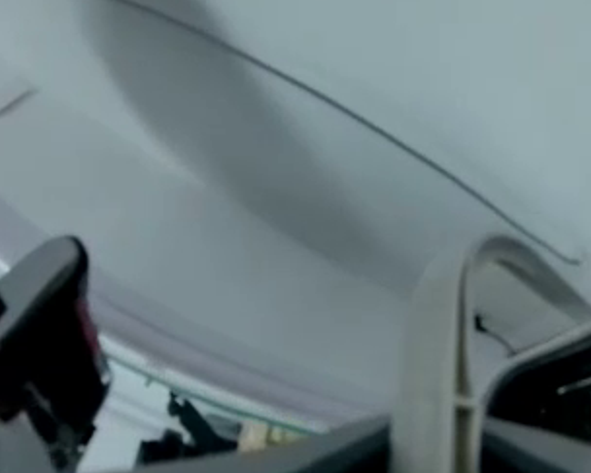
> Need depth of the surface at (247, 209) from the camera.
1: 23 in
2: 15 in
1
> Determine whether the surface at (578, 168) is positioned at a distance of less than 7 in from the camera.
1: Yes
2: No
2
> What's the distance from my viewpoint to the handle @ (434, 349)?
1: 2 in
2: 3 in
2
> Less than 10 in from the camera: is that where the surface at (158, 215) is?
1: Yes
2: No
2
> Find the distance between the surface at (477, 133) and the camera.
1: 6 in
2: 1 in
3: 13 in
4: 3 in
3
